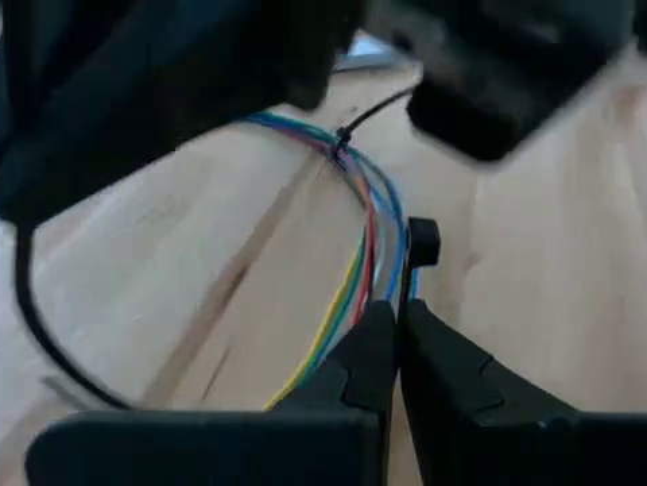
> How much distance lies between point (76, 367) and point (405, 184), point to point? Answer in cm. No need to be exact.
18 cm
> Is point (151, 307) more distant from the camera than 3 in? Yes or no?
yes
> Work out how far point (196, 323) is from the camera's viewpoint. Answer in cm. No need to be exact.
18 cm
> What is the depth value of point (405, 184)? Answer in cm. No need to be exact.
25 cm
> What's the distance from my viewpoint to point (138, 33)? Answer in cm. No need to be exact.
8 cm
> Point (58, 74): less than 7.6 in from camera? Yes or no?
yes
